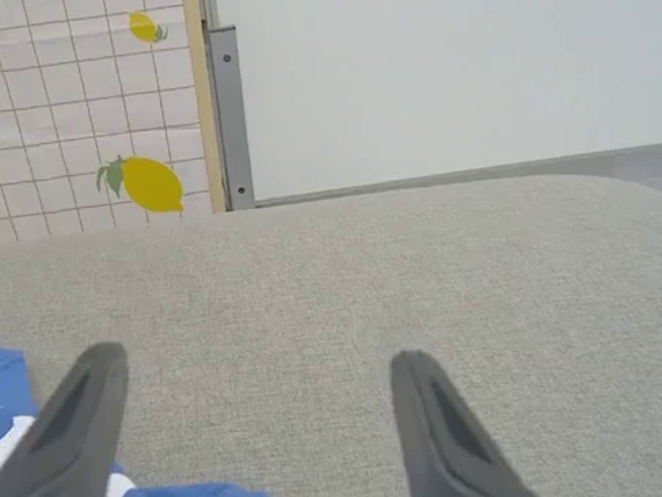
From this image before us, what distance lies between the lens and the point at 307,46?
1.073 metres

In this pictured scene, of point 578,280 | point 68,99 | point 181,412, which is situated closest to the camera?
point 181,412

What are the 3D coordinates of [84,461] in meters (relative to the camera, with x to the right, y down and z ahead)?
(-0.032, 0.028, 0.082)

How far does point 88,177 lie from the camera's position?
92.4 centimetres

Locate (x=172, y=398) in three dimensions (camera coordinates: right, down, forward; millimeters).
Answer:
(-67, 65, 279)

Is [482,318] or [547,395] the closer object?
[547,395]

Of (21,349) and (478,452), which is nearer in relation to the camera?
(478,452)

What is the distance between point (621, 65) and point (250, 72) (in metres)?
0.614

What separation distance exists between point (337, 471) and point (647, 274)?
22.3 cm

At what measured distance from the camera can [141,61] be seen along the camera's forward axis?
87.2 cm

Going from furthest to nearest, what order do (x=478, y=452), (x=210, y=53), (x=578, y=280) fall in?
(x=210, y=53)
(x=578, y=280)
(x=478, y=452)

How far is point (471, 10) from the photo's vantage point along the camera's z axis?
1105 mm

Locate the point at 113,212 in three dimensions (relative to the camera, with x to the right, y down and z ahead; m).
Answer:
(-0.311, -0.052, 0.943)

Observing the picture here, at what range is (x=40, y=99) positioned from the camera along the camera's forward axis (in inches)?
33.97

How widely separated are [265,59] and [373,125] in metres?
0.215

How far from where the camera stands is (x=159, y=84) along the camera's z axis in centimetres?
88.9

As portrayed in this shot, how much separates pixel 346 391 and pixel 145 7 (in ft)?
2.332

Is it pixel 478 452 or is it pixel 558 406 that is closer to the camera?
pixel 478 452

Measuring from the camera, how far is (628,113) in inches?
49.05

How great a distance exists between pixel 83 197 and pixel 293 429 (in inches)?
30.17

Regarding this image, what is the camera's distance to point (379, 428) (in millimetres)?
265

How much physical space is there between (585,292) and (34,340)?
0.921 feet

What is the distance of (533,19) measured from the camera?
113.3 cm
